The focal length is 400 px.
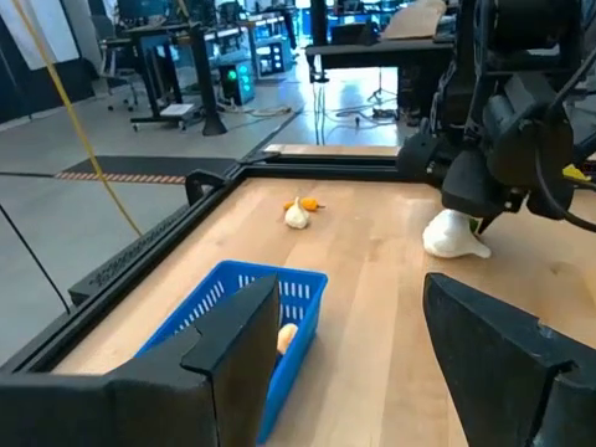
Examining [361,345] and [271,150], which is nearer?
[361,345]

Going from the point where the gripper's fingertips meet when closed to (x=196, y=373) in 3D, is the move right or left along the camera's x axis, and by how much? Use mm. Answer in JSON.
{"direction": "left", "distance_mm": 30}

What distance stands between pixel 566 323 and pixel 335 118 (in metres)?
3.652

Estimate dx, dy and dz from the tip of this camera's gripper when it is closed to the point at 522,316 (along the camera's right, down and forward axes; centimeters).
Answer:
(2.8, -0.2, -3.2)

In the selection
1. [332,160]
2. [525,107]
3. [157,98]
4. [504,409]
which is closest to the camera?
[504,409]

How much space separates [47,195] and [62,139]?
159.2cm

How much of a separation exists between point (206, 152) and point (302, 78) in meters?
2.414

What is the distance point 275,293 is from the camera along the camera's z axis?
9.3 centimetres

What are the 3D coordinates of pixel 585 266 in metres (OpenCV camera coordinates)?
(0.314, 0.047, 0.420)

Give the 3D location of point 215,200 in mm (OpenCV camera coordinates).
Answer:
(-130, -36, 648)

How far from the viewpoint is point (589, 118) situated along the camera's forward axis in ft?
9.865

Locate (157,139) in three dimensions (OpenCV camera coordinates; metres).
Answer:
(-1.353, -0.806, 3.952)

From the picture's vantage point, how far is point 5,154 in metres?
4.072

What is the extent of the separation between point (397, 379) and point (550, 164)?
213mm

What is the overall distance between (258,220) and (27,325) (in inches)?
64.90

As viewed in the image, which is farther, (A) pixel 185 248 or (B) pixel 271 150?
(B) pixel 271 150

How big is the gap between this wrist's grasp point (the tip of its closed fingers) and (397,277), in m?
0.349

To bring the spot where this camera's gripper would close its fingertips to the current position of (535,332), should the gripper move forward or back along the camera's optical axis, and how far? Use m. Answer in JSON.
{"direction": "back", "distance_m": 0.039}

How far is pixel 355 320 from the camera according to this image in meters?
0.390

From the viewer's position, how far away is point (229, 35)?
467.2cm

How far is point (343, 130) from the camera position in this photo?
351.7cm

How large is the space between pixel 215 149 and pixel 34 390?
3.602m

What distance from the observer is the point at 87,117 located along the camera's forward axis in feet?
16.445

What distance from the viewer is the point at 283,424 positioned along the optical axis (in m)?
0.302

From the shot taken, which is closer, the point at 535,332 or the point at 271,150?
the point at 535,332

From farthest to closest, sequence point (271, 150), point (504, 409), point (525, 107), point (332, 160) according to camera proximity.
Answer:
point (271, 150), point (332, 160), point (525, 107), point (504, 409)

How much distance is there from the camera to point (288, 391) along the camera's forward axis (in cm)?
32.5
